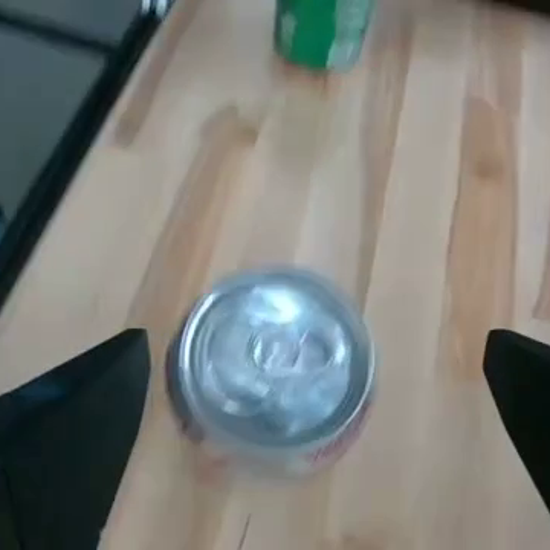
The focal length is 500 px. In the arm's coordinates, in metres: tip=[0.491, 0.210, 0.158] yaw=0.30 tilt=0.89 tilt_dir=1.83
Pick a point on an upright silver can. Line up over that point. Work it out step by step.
Upright silver can: pixel (274, 367)
Where the gripper would land: (314, 398)
Gap right in the picture ≈ -0.012 m
Gap up in the picture ≈ 0.008 m
Picture right, in the arm's axes = (cos(yaw), sin(yaw)) = (cos(0.30), sin(0.30)) = (0.955, 0.296)
Picture up, in the arm's axes = (-sin(yaw), cos(yaw)) = (-0.296, 0.955)
Move = gap right · picture right + gap up · picture up = -0.012 · (0.955, 0.296) + 0.008 · (-0.296, 0.955) = (-0.014, 0.004) m
Goal = tip + move = (0.491, 0.210) + (-0.014, 0.004) = (0.477, 0.214) m
Length of the move = √((-0.014)² + 0.004²) = 0.015 m
Already lined up (within 0.02 m)? 0.015 < 0.02, so yes
